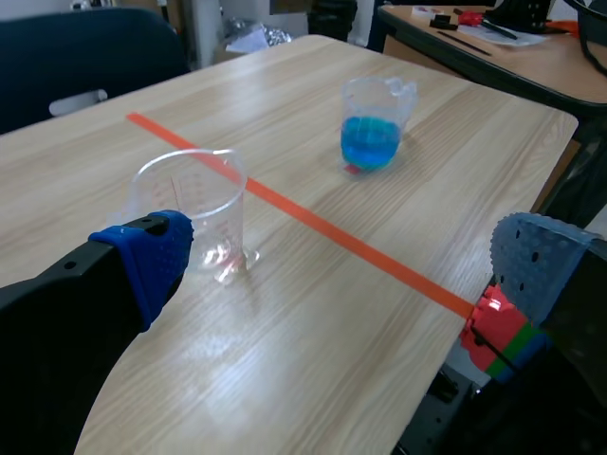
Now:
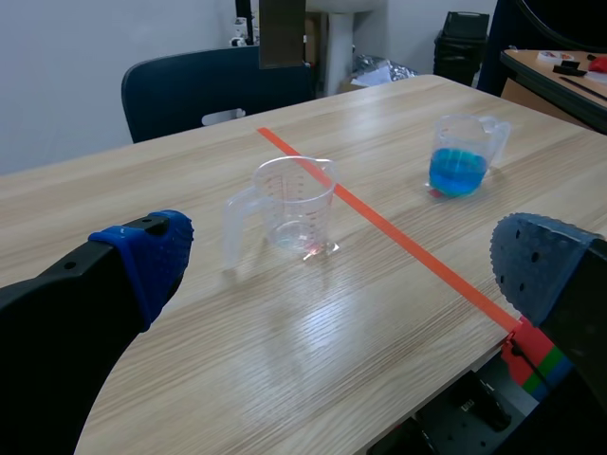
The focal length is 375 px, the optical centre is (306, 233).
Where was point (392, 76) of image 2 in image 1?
[267, 40]
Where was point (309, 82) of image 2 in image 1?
[182, 53]
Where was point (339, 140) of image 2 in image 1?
[231, 119]
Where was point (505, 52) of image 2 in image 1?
[382, 8]
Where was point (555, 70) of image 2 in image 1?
[431, 25]
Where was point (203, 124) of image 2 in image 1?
[52, 114]
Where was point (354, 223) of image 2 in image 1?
[271, 220]
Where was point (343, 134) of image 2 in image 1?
[235, 111]
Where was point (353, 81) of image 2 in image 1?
[228, 48]
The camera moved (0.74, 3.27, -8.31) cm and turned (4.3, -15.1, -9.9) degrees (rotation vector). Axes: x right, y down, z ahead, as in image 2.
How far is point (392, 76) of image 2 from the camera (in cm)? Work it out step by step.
Same point in image 1: (267, 40)
Lens distortion: small
Corrected for the turn = (267, 40) rotated by (-4.3, 15.1, 9.9) degrees = (397, 76)
Disparity in x = 397 - 392 = 5 px, too small to triangulate
Depth by eye ≈ 237.0 cm
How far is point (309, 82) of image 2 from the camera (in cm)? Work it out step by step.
Same point in image 1: (182, 53)
Lens distortion: small
Corrected for the turn = (182, 53) rotated by (-4.3, 15.1, 9.9) degrees = (314, 84)
Disparity in x = 314 - 309 = 5 px, too small to triangulate
Depth by eye ≈ 94.8 cm
